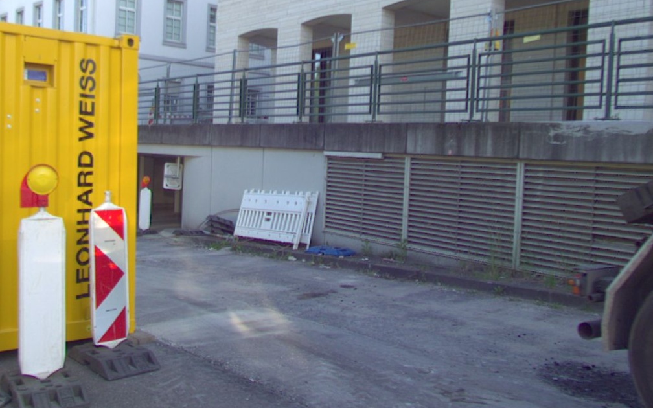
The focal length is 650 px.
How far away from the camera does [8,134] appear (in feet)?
15.8

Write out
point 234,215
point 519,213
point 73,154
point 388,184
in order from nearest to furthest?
point 73,154 < point 519,213 < point 388,184 < point 234,215

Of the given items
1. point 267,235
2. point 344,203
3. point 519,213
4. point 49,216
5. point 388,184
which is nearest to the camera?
point 49,216

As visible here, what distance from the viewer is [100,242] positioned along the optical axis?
15.7 ft

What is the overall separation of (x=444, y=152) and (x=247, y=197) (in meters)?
5.11

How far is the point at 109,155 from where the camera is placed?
5.37 m

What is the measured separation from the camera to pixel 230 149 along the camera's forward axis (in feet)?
47.3

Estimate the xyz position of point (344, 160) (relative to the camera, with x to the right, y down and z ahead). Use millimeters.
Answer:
(328, -780, 11805)

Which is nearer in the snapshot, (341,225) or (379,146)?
(379,146)

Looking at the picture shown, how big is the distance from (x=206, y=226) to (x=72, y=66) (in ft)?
33.5

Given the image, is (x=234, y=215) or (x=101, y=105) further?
(x=234, y=215)

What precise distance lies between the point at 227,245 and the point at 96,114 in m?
8.20

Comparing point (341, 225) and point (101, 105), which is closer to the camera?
point (101, 105)

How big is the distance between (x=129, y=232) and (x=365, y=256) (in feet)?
22.3

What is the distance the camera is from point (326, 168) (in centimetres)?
1213

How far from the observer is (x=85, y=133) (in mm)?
5221

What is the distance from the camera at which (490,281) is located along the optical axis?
8.94 metres

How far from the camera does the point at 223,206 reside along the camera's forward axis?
48.3ft

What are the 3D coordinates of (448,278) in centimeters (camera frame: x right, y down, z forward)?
(168, 101, 930)

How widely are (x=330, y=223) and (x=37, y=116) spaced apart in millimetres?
7600

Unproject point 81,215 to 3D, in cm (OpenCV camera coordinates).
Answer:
(-204, 10, 521)

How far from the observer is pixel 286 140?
12.8m

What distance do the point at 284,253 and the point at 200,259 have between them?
1586mm
